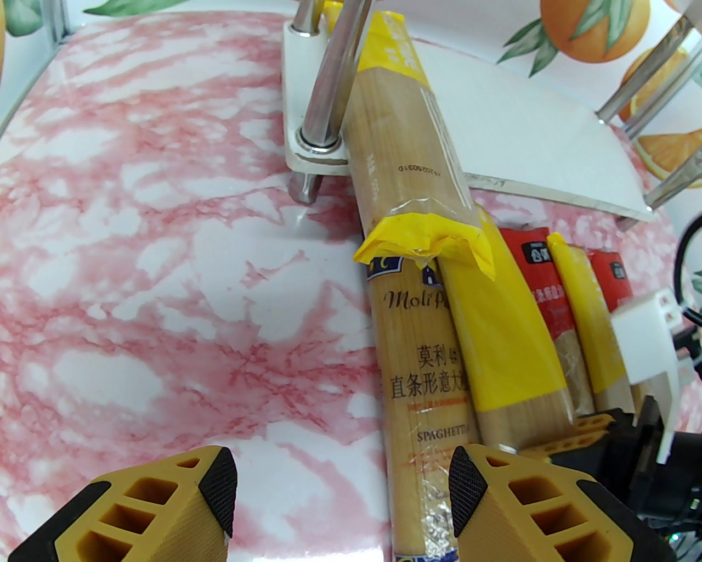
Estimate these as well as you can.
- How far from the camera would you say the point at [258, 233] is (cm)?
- roughly 26.9 cm
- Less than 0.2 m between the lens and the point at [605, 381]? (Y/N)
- N
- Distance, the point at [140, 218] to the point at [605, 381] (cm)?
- roughly 41.2 cm
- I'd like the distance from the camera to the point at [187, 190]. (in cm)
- roughly 26.8 cm
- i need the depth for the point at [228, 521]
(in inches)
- roughly 3.2 in
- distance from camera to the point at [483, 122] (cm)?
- roughly 29.4 cm
